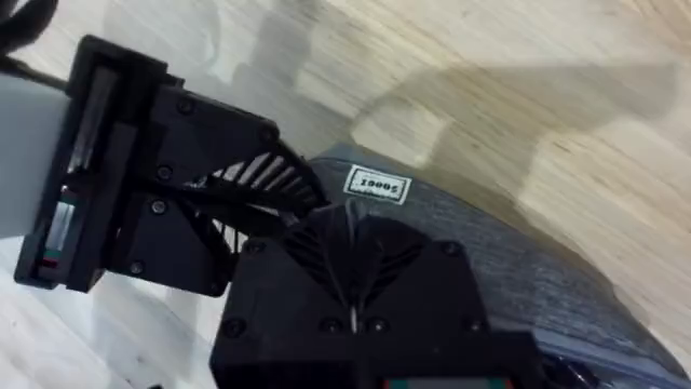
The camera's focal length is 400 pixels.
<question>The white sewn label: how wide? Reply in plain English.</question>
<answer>A grasp on the white sewn label requires a jaw opening of about 16 mm.</answer>
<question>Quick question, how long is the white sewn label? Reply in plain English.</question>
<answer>The longest visible dimension of the white sewn label is 35 mm.</answer>
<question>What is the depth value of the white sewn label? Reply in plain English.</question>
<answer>The white sewn label sits 229 mm from the camera.</answer>
